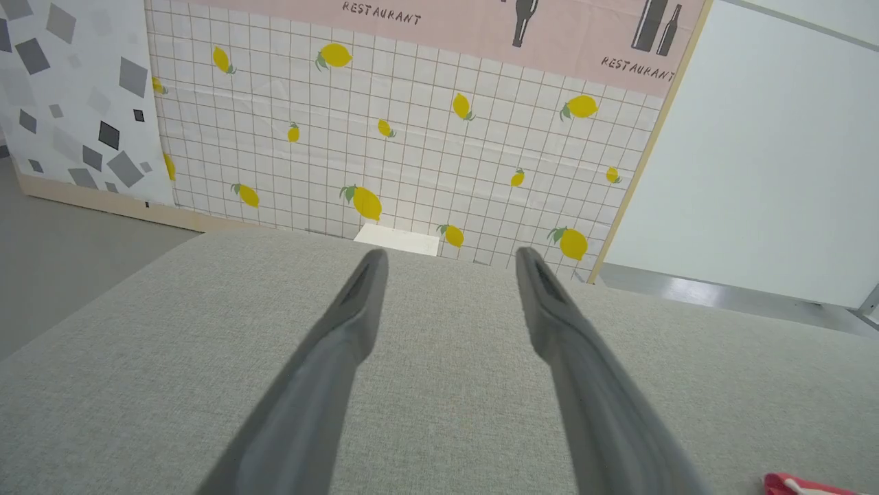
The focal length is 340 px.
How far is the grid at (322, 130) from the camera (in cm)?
88.3
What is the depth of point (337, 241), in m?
0.461
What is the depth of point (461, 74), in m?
0.789
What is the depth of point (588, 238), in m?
0.936
